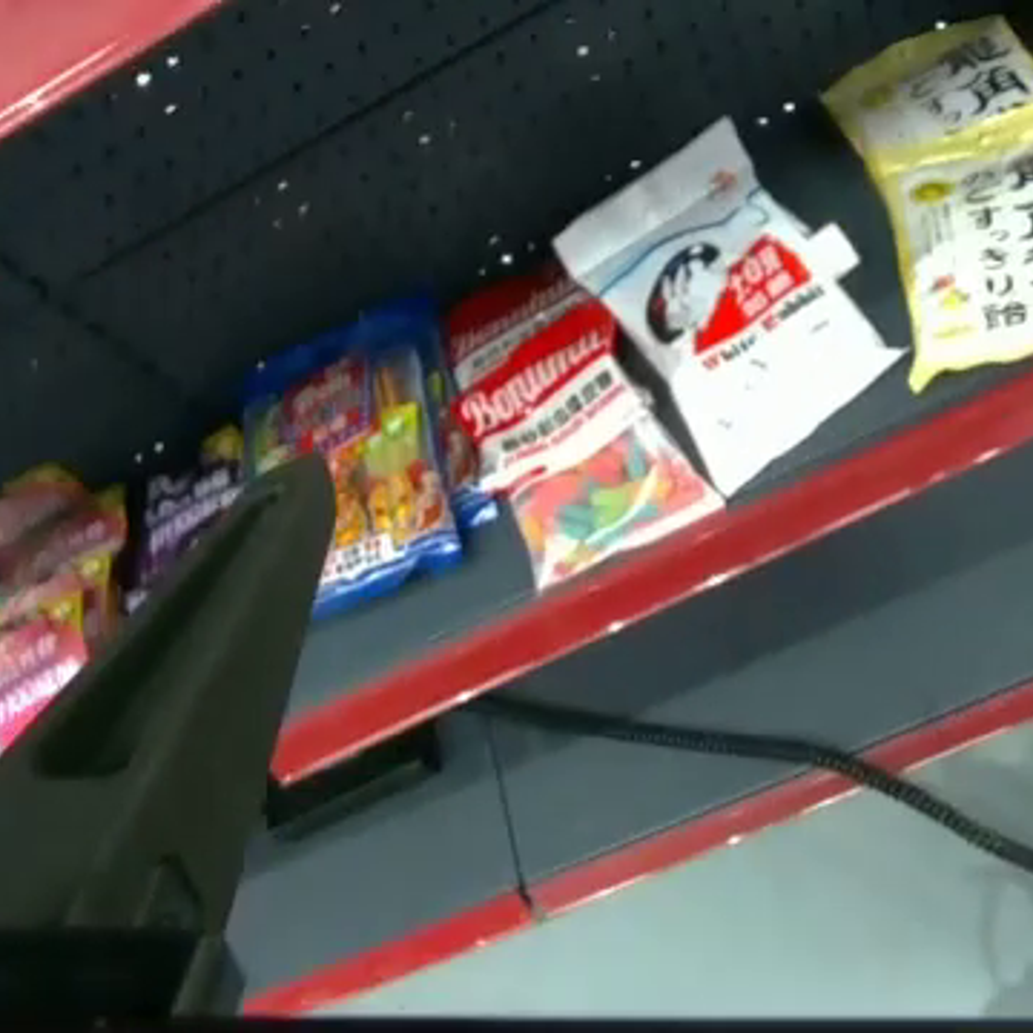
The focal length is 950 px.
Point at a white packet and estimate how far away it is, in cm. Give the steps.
Pixel: (695, 256)
Edges: (649, 360), (811, 242)
Apparent span = √((811 - 649)² + (360 - 242)²) = 200 px
Physical span ≈ 12.4 cm
Distance = focal length · physical span / apparent span = 950 · 12.4 / 200 = 58.9 cm
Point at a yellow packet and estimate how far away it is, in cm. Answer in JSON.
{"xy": [1008, 216], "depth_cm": 56.3}
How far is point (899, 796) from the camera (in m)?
0.886
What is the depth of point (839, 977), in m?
0.897
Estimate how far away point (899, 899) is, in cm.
90.6
